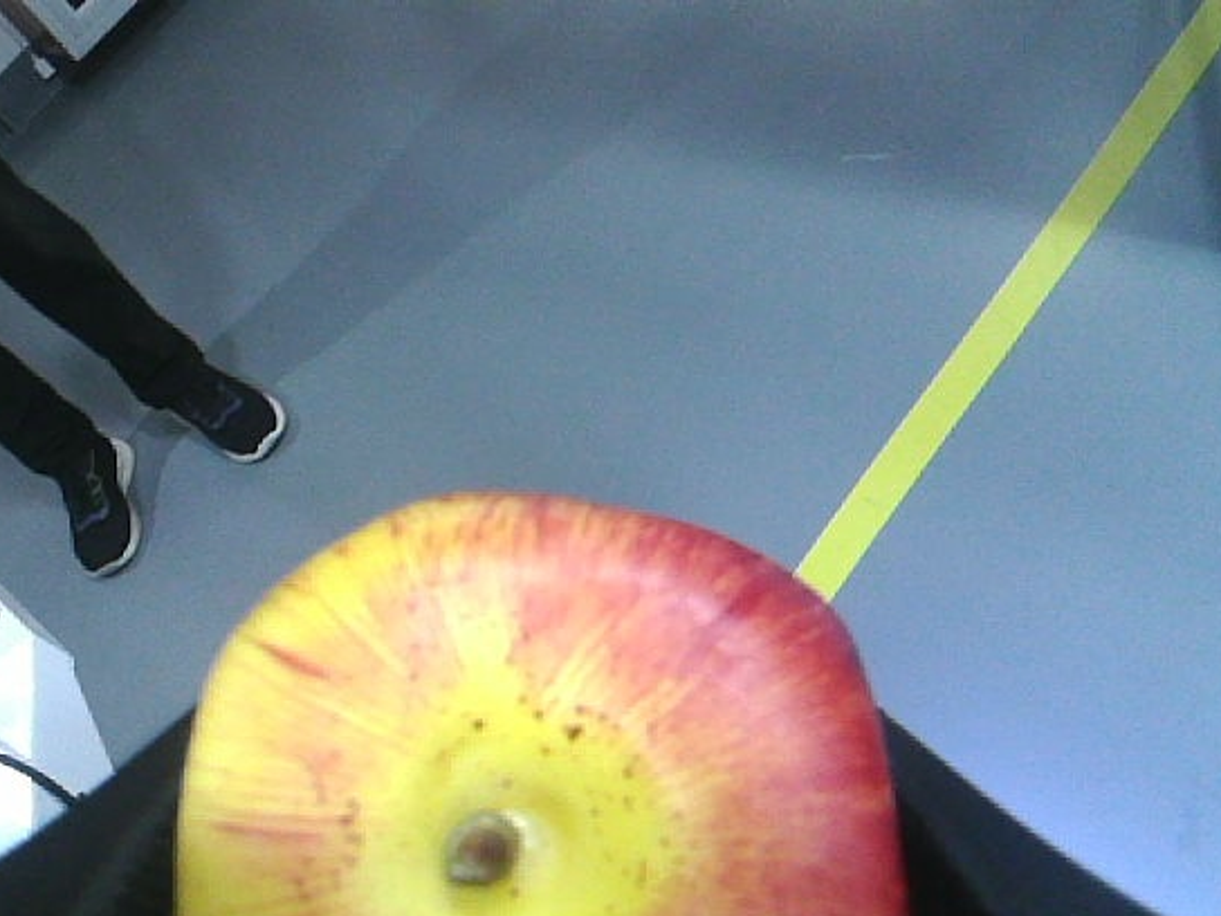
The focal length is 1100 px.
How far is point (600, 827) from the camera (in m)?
0.088
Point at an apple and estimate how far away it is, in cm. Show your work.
Pixel: (537, 802)
Edge pixels: (185, 785), (889, 785)
Apparent size = 889 − 185 = 704 px
Physical size ≈ 5.8 cm
Depth = focal length × physical size / apparent size = 1100 × 5.8 / 704 = 9.1 cm
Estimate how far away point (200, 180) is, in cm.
241.5
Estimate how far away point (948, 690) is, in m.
1.074
